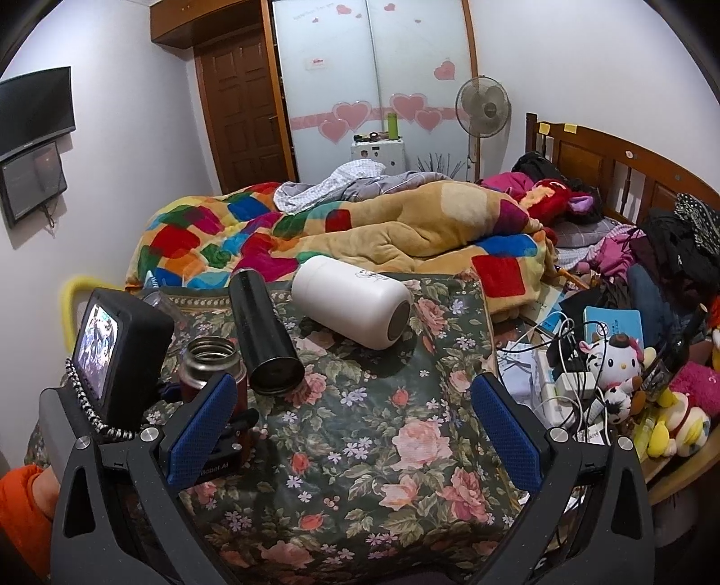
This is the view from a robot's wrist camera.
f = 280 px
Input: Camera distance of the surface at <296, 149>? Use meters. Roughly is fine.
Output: Estimated at 1.91 m.
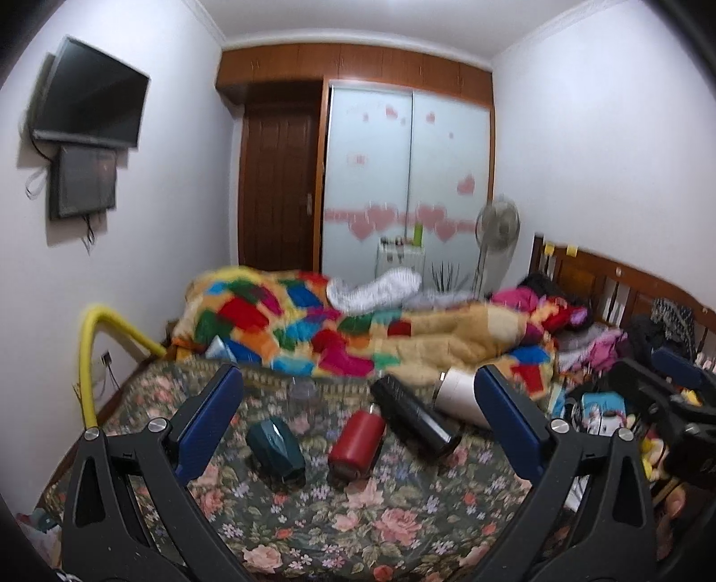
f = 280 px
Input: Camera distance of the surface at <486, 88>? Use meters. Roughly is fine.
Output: Estimated at 1.89 m.
